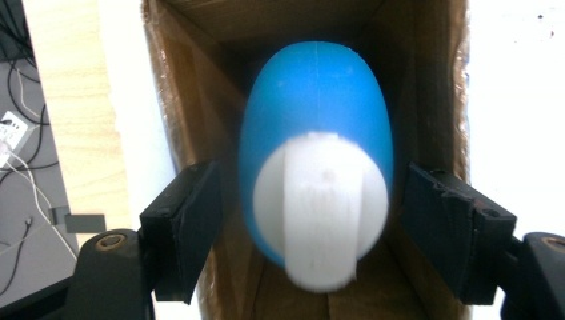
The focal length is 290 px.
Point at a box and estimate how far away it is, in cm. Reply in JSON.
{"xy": [215, 38], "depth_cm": 15.1}
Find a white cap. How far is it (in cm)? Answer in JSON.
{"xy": [320, 195], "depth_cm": 6.4}
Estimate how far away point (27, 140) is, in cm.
99.6
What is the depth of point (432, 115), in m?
0.107
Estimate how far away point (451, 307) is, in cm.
9.3
